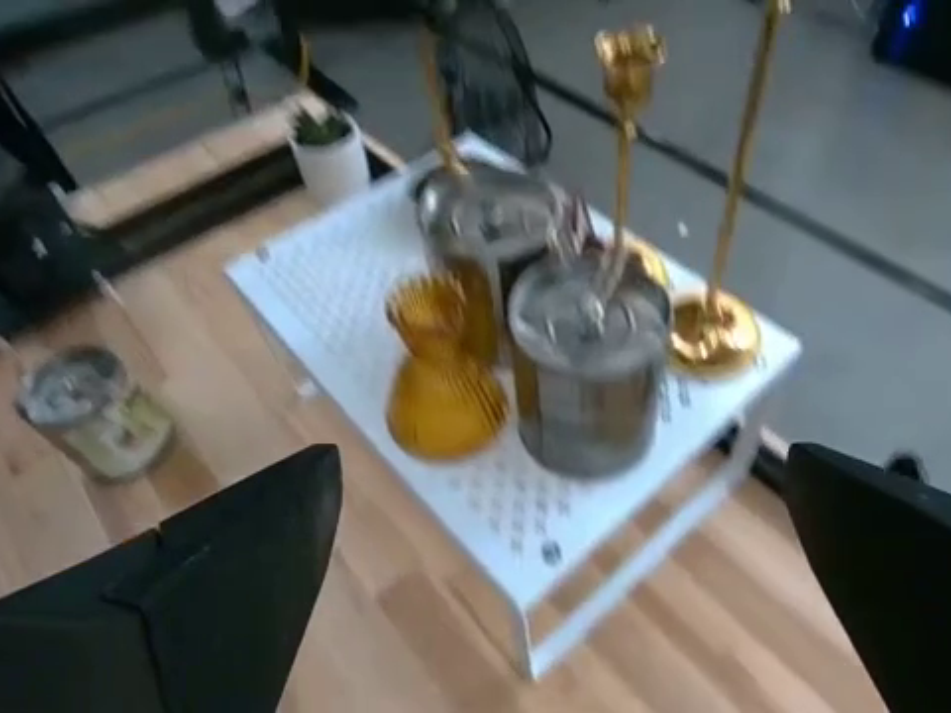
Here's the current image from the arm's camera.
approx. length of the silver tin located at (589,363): 11 cm
